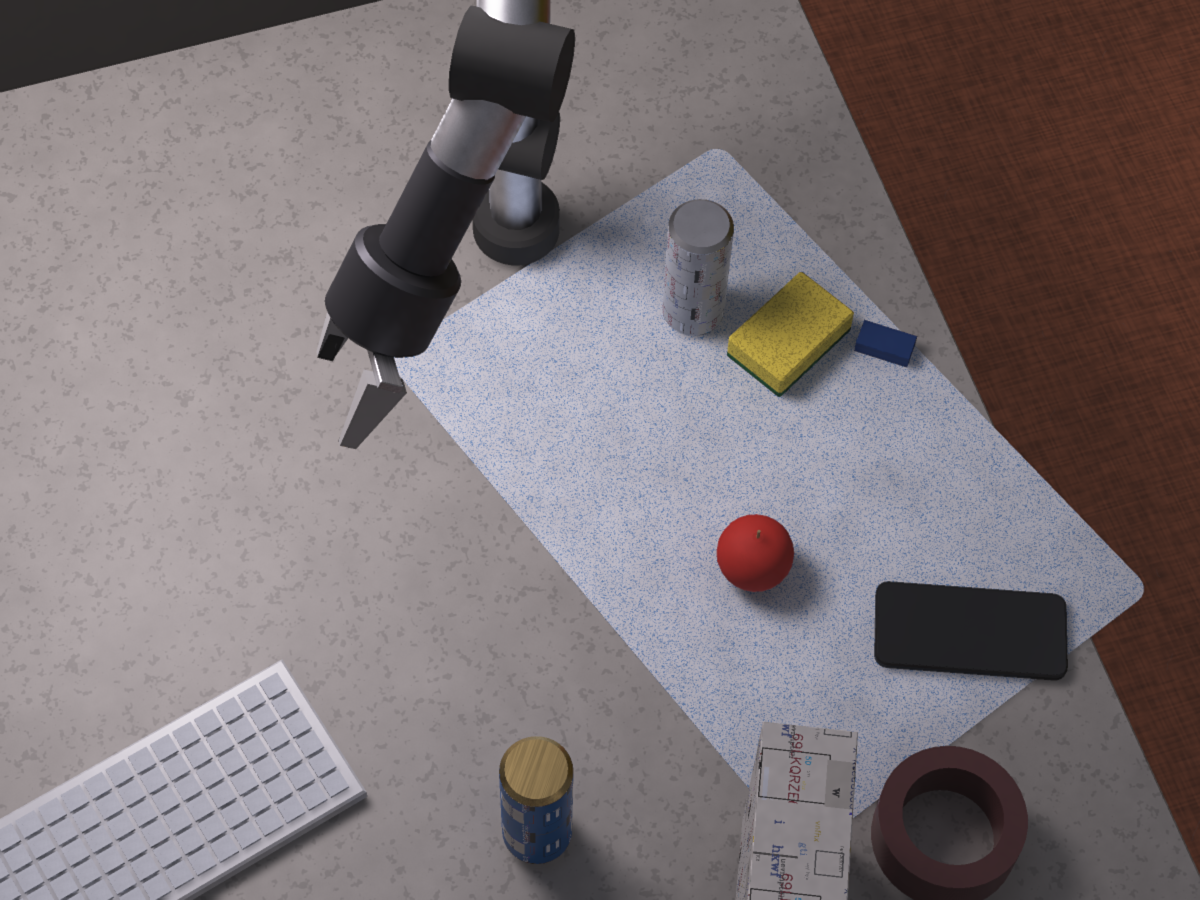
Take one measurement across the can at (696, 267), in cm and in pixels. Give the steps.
Physical size ≈ 5.2 cm
Opposite edges: (665, 264), (728, 270)
Apparent size = √((728 − 665)² + (270 − 264)²) = 63 px
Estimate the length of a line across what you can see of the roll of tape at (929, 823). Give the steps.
Physical size ≈ 11.5 cm
Opposite edges: (872, 823), (1027, 823)
Apparent size = 1027 − 872 = 155 px
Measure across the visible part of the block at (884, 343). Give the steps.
Physical size ≈ 4.8 cm
Opposite edges: (858, 335), (912, 352)
Apparent size = √((912 − 858)² + (352 − 335)²) = 57 px
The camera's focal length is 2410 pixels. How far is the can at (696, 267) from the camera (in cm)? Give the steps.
Distance from the camera = focal length × physical size / apparent size = 2410 × 5.2 / 63 = 198.9 cm
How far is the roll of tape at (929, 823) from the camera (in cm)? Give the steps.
Distance from the camera = focal length × physical size / apparent size = 2410 × 11.5 / 155 = 178.8 cm
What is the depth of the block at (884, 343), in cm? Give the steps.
Distance from the camera = focal length × physical size / apparent size = 2410 × 4.8 / 57 = 202.9 cm
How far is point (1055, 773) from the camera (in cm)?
186.0
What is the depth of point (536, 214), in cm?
204.2
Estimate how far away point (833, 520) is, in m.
1.96
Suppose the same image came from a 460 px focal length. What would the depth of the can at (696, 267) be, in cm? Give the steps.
Distance from the camera = focal length × physical size / apparent size = 460 × 5.2 / 63 = 38.0 cm
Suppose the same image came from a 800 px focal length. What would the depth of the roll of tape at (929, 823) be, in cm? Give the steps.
Distance from the camera = focal length × physical size / apparent size = 800 × 11.5 / 155 = 59.4 cm
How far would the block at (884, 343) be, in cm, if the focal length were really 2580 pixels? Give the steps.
Distance from the camera = focal length × physical size / apparent size = 2580 × 4.8 / 57 = 217.3 cm
